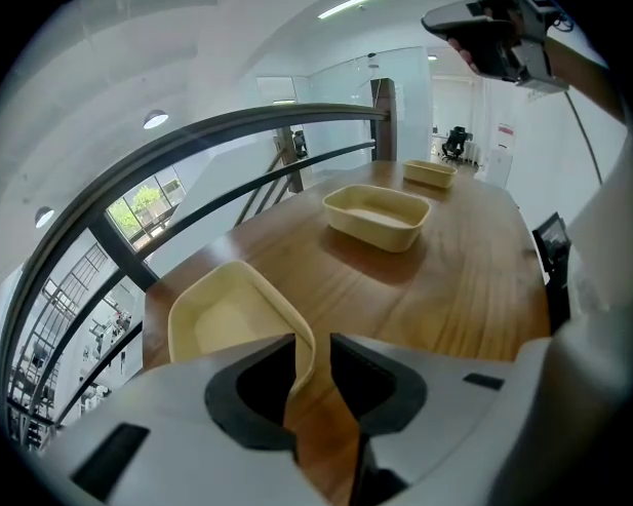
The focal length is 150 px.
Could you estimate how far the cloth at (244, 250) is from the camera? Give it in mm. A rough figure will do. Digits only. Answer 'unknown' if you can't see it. unknown
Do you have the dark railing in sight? yes
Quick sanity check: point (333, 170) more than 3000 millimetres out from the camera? yes
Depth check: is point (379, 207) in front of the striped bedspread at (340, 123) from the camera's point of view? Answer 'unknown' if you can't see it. unknown
